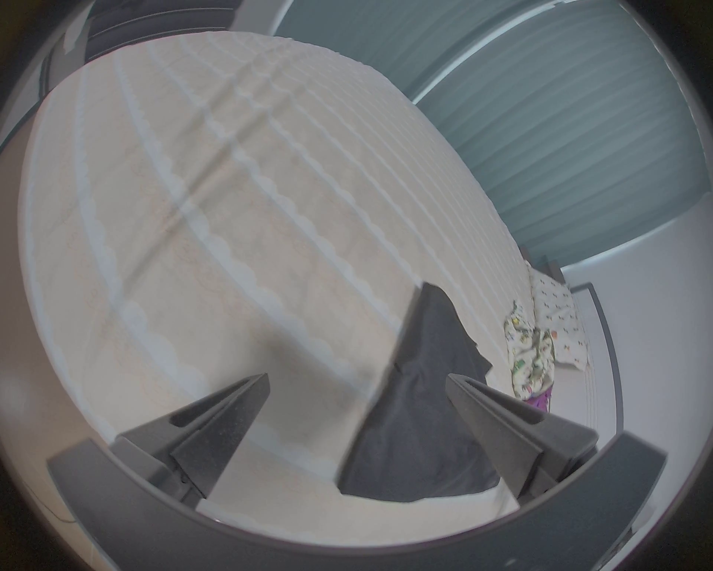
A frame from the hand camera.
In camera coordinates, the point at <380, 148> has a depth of 0.324 m.
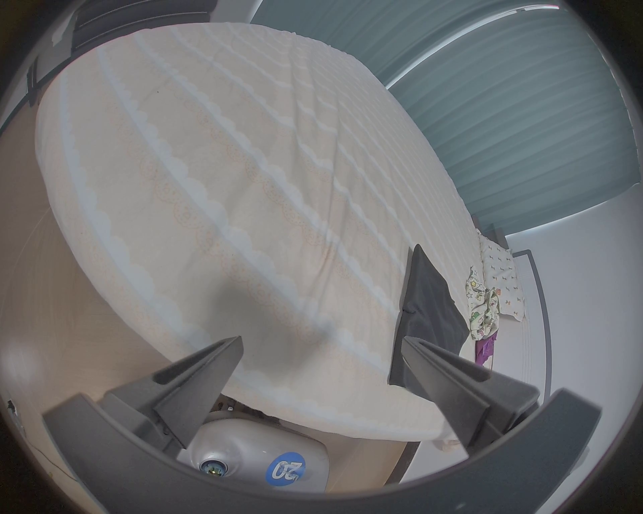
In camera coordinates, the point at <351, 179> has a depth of 0.243 m.
